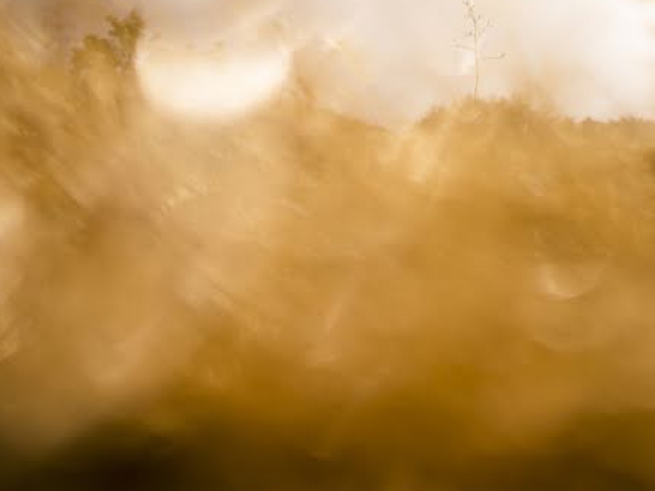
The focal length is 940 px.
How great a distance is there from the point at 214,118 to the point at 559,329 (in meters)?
0.31

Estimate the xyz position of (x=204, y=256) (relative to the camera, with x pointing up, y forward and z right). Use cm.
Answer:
(-1, 56, -7)

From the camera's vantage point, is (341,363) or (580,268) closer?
(341,363)

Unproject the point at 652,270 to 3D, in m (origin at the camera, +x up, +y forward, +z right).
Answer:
(-0.02, 0.78, 0.27)

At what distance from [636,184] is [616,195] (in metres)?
0.07

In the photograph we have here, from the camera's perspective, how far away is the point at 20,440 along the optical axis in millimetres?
474

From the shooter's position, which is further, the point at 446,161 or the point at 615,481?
the point at 446,161

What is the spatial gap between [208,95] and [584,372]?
1.25 ft

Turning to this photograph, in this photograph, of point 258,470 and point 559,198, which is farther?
point 559,198

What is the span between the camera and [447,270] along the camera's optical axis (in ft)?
1.95

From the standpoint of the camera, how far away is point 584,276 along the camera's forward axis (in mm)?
713

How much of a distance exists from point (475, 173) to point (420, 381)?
314 mm

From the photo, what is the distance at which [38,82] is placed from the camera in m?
0.60

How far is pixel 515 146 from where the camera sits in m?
0.99

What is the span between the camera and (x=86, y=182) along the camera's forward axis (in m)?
0.57

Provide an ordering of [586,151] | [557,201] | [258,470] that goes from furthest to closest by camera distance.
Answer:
1. [586,151]
2. [557,201]
3. [258,470]

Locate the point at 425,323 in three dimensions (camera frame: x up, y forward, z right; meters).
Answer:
(-0.04, 0.53, 0.06)

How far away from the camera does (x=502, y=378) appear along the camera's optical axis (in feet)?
1.67

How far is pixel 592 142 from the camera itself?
1.23 metres

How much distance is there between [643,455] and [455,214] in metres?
0.26

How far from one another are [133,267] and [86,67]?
0.19 m

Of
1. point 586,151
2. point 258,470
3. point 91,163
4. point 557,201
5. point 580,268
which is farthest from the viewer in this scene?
point 586,151

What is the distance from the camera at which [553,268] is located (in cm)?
71
